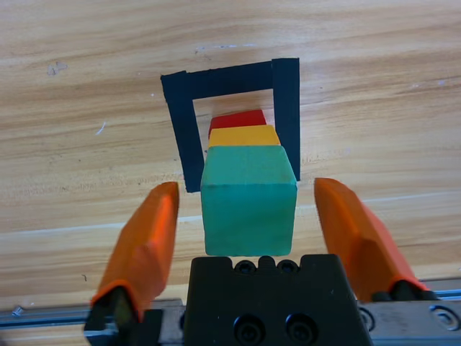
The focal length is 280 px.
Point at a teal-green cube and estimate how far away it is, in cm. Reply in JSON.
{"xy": [248, 182], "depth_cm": 11.6}
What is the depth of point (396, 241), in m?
0.282
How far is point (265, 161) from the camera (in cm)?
13.0
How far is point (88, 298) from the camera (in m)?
0.331
